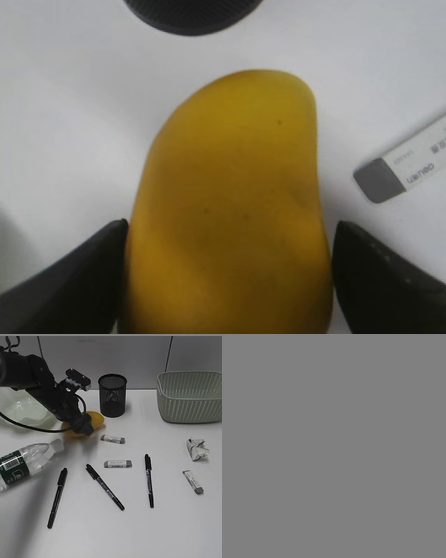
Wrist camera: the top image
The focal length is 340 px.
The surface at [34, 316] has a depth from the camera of 7cm.
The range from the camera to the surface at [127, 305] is 9cm.
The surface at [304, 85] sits 15cm from the camera.
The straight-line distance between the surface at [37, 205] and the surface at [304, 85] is 12cm.
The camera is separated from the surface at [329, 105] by 15cm.
